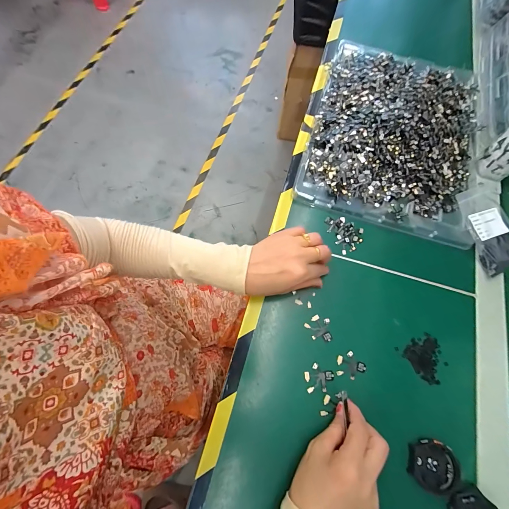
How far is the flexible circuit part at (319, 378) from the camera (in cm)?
31.0
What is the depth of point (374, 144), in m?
0.410
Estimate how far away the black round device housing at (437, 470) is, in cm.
28.1
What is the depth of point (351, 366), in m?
0.315
